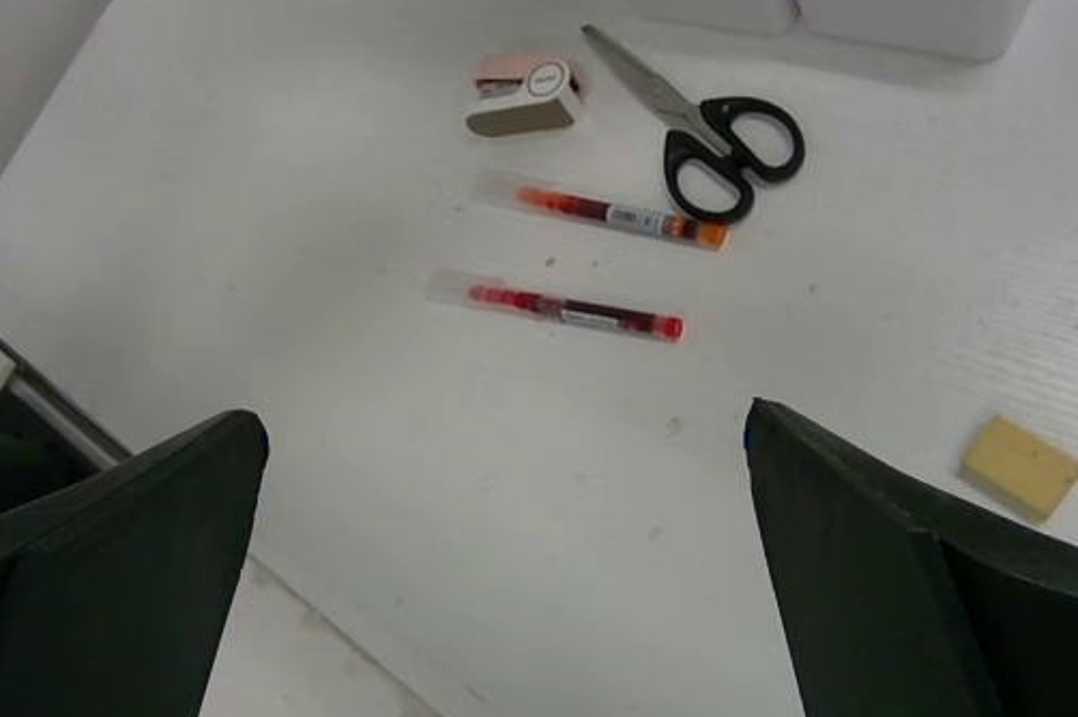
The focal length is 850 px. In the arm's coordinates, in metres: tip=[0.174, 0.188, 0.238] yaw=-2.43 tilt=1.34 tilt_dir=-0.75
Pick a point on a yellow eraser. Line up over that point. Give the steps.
Yellow eraser: pixel (1008, 456)
Going straight down, the gripper lands at: (774, 585)
Offset right in the picture ≈ 0.090 m
Offset up in the picture ≈ 0.035 m
Picture right, in the arm's axes = (cos(yaw), sin(yaw)) = (cos(-2.43), sin(-2.43)) = (-0.757, -0.653)
Picture up, in the arm's axes = (-sin(yaw), cos(yaw)) = (0.653, -0.757)
Move = offset right * picture right + offset up * picture up = 0.090 * (-0.757, -0.653) + 0.035 * (0.653, -0.757) = (-0.045, -0.085) m
Goal = tip + move = (0.174, 0.188) + (-0.045, -0.085) = (0.129, 0.103) m
Distance to move = sqrt((-0.045)^2 + (-0.085)^2) = 0.096 m
Lined up already (within 0.02 m)? 0.096 >= 0.02, so no
